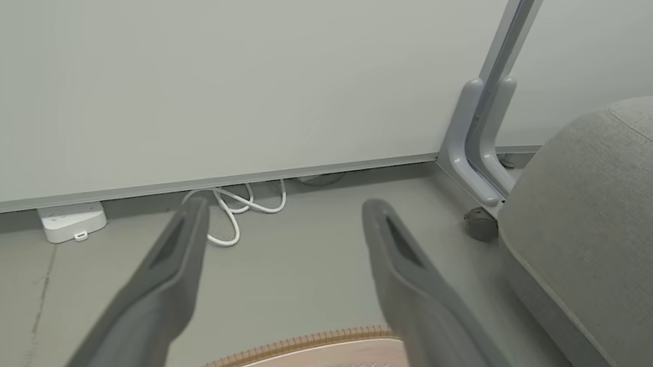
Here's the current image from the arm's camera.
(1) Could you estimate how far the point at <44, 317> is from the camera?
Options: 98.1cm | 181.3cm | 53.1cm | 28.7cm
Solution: 53.1cm
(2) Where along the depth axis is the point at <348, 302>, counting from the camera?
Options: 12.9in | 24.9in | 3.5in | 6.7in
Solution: 24.9in
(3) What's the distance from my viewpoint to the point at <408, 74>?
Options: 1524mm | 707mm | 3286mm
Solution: 707mm
